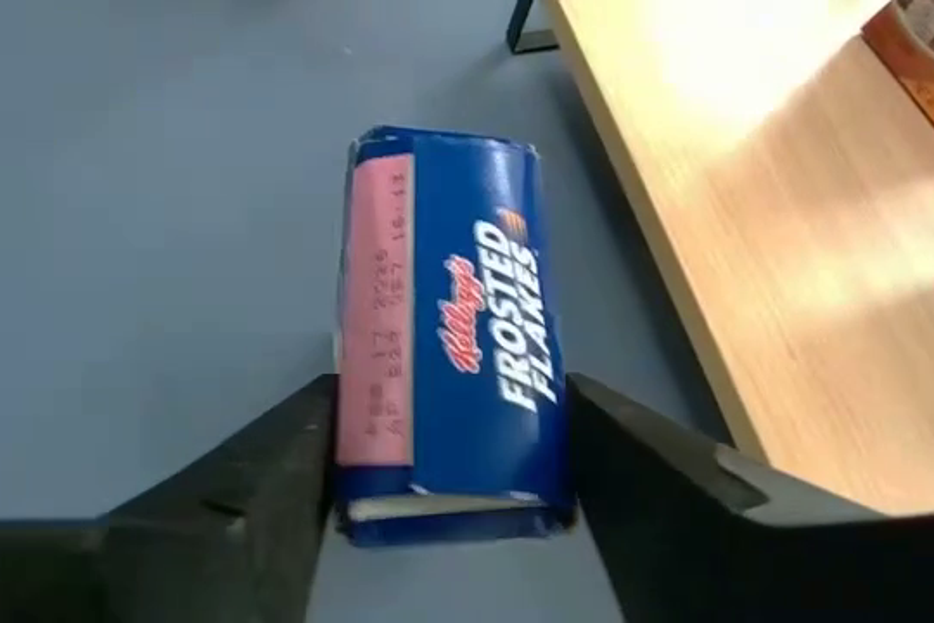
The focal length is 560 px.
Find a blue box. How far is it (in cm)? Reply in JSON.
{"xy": [450, 360], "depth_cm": 9.0}
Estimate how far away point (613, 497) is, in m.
0.09
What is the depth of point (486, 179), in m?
0.10
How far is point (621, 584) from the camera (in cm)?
8.3
